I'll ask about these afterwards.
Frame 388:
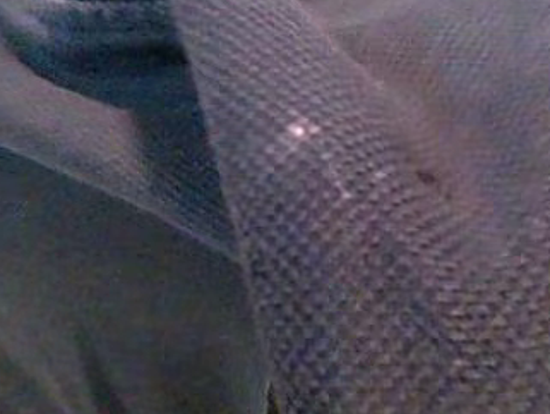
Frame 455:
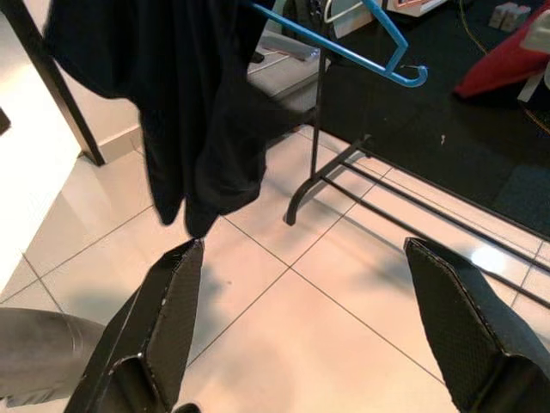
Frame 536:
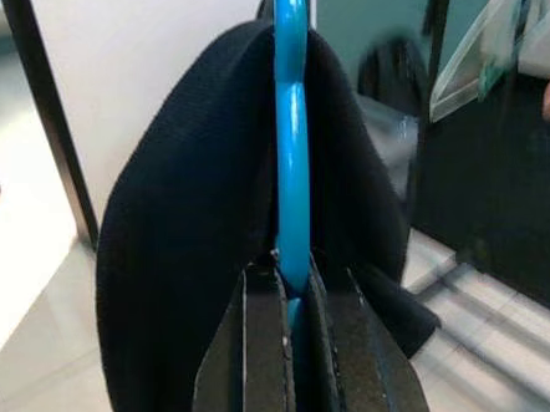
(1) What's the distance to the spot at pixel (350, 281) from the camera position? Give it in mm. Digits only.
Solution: 88
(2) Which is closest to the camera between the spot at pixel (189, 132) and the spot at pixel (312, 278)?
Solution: spot at pixel (312, 278)
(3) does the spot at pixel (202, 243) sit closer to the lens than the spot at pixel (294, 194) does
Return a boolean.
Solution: False
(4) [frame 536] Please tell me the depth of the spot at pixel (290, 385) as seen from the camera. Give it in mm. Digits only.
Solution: 69
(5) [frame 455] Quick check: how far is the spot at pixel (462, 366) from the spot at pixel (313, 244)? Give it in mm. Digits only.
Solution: 997
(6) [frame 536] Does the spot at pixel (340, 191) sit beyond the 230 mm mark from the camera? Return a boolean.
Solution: False
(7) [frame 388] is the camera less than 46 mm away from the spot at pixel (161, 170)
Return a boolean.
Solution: False
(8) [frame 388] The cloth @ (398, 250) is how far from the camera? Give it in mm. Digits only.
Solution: 60
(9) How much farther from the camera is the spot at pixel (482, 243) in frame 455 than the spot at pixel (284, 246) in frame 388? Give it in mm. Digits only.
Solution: 976
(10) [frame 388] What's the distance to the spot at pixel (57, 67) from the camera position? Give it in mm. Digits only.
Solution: 98
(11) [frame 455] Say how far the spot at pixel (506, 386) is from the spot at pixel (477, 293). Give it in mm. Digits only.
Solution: 19
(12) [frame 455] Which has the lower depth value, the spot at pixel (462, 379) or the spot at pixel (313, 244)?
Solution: spot at pixel (462, 379)
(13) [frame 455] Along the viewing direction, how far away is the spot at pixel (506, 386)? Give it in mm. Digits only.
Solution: 67
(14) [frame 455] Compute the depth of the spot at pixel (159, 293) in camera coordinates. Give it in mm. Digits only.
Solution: 80
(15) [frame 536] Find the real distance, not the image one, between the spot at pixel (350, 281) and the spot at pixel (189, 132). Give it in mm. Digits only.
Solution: 50
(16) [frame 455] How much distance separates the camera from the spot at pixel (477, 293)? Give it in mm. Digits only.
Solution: 80
